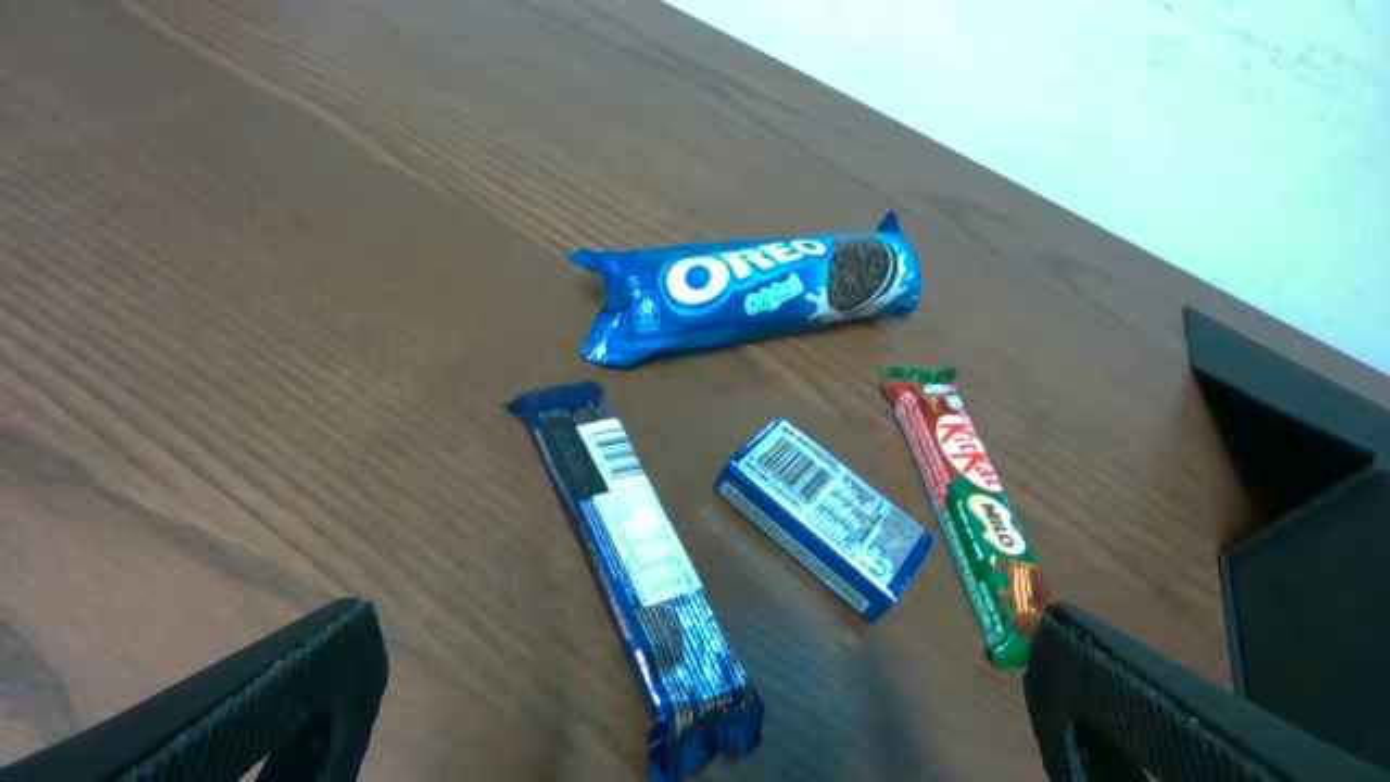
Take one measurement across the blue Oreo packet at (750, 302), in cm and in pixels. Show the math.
True size: about 4.4 cm
Opposite edges: (743, 242), (755, 339)
Size in pixels = sqrt((755 - 743)^2 + (339 - 242)^2) = 98 px
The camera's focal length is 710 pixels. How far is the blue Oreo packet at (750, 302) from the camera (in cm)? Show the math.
Distance = focal length * true size / size in pixels = 710 * 4.4 / 98 = 31.9 cm
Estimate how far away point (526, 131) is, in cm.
40.4
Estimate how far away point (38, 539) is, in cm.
19.7
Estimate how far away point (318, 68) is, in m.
0.385
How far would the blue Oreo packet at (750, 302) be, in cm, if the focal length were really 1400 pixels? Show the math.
Distance = focal length * true size / size in pixels = 1400 * 4.4 / 98 = 62.9 cm
